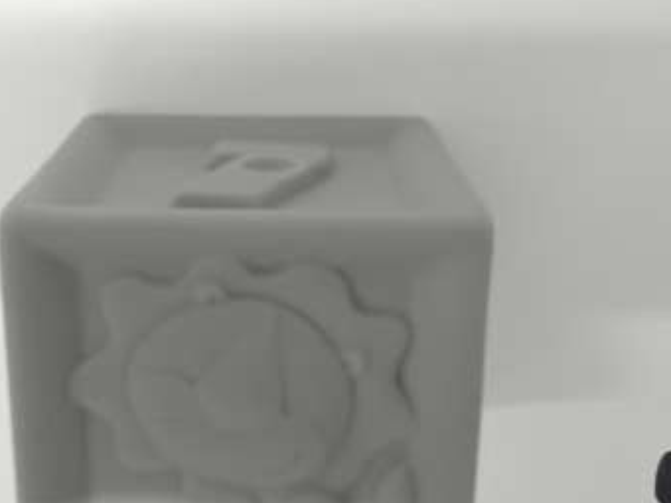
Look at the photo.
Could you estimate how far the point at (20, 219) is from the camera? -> 4.2 inches
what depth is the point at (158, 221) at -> 4.4 inches
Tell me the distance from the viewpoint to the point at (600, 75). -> 6.3 inches
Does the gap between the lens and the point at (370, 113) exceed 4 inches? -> yes
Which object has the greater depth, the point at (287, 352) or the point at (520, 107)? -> the point at (520, 107)
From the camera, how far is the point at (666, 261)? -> 6.7 inches
